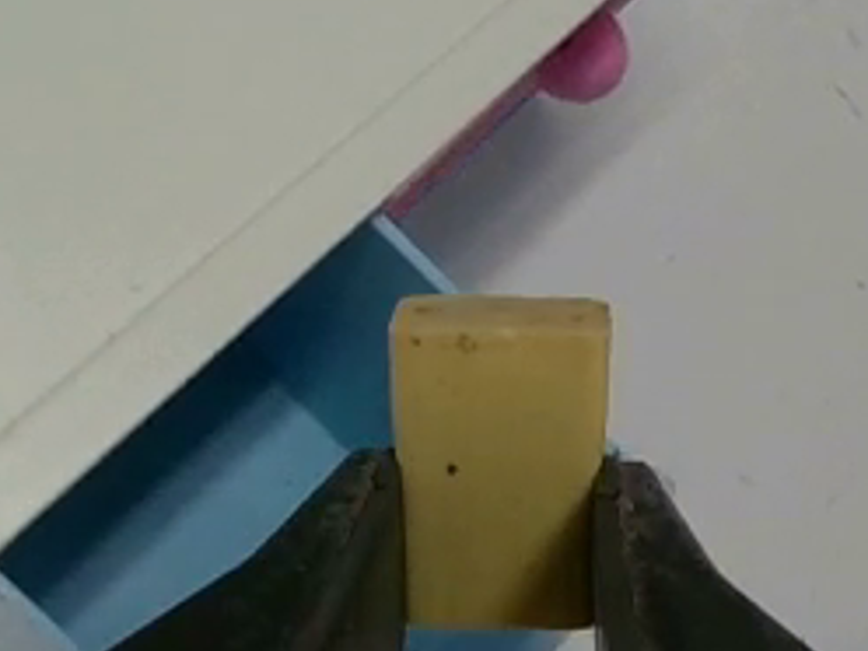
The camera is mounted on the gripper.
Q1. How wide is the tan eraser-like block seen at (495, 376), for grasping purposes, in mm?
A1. Looks like 20 mm.

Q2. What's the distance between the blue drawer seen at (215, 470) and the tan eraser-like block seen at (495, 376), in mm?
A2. It comes to 123 mm.

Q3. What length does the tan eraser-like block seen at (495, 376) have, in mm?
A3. Maybe 34 mm.

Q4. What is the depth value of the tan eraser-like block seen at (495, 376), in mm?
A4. Depth: 138 mm.

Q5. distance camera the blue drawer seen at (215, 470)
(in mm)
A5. Roughly 246 mm.

